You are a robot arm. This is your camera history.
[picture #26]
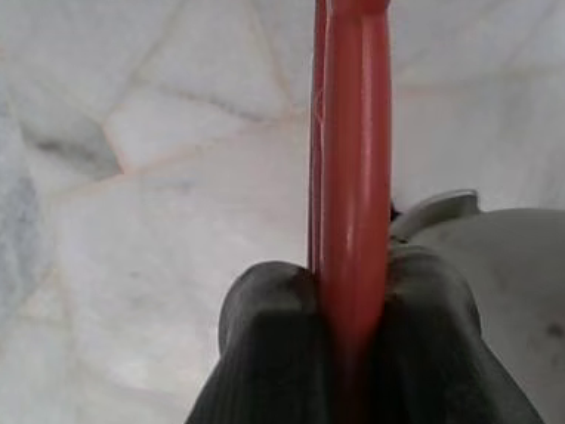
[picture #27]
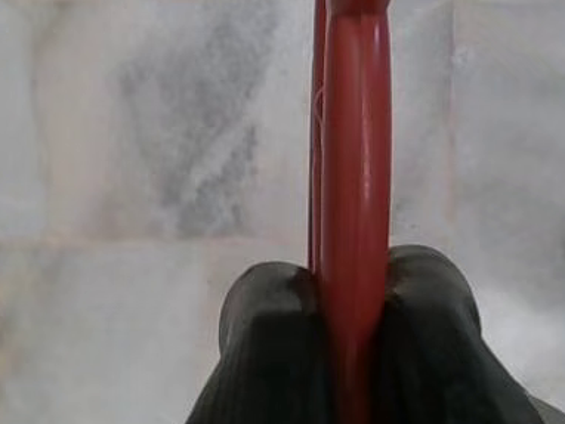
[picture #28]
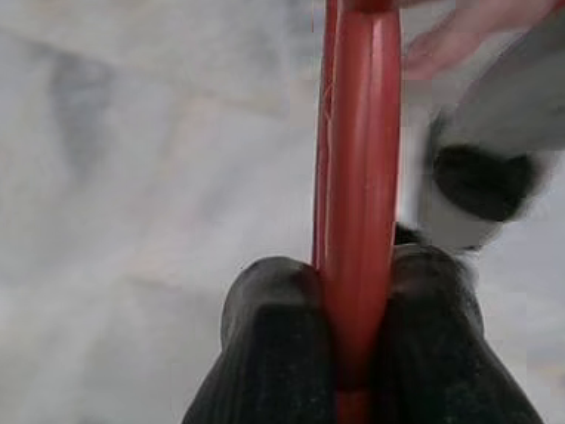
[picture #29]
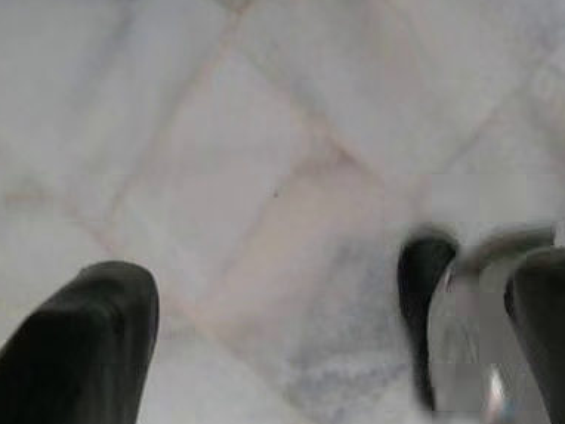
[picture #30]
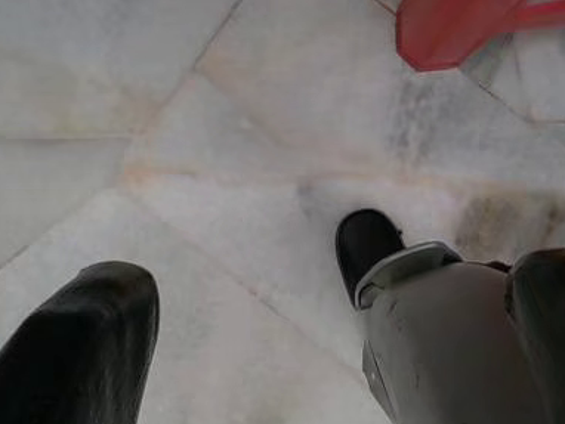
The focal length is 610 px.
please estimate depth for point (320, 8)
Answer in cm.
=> 62.9
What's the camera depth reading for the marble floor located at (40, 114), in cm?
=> 64.9
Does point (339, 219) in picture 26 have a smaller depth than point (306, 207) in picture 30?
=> Yes
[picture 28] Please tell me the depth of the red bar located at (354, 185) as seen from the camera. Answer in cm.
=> 7.5
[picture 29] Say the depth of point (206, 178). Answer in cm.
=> 64.8
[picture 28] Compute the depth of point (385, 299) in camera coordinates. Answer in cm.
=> 7.4
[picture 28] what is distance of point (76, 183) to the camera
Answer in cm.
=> 80.9
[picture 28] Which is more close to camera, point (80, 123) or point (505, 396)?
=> point (505, 396)
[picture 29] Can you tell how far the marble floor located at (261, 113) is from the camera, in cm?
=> 64.2
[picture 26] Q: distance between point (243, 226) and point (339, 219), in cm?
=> 56.2
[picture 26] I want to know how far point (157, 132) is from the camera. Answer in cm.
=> 64.9
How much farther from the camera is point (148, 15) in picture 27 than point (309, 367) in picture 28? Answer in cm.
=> 56.0
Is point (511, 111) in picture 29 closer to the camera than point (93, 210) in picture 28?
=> Yes
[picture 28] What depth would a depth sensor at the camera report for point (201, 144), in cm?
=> 83.2
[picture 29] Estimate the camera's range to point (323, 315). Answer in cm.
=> 62.8
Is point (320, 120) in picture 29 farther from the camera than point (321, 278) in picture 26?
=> Yes
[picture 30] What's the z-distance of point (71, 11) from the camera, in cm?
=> 64.5
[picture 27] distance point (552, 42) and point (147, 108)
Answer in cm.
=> 41.6
